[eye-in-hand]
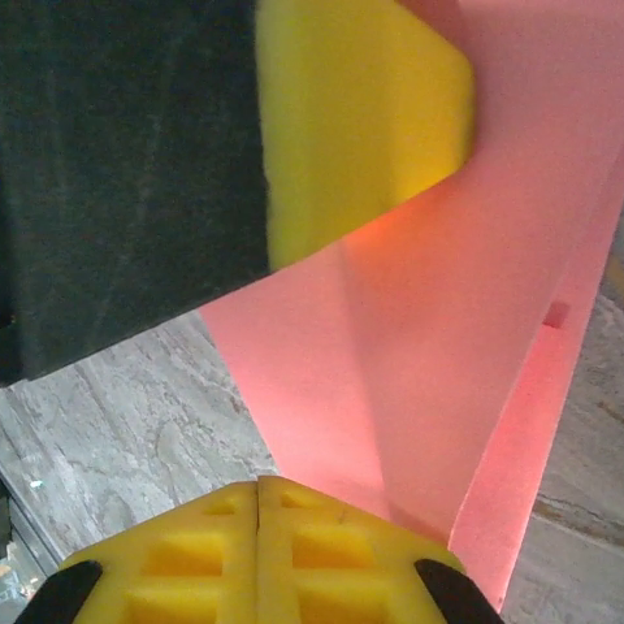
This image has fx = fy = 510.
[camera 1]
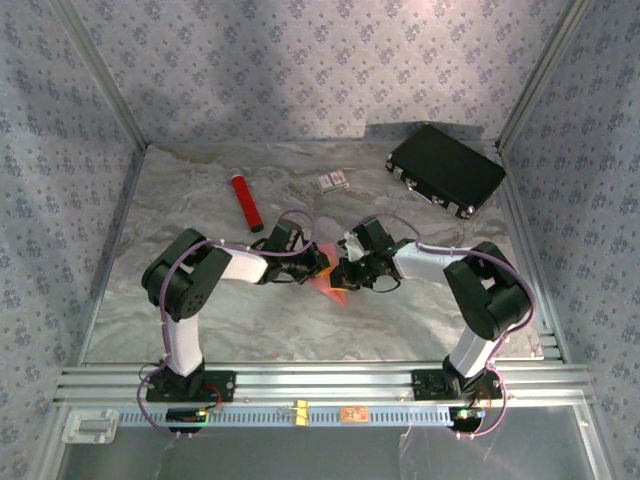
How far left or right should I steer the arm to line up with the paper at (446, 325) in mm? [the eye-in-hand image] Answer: Right 33 mm.
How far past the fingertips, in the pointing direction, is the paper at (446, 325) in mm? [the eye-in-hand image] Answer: 11 mm.
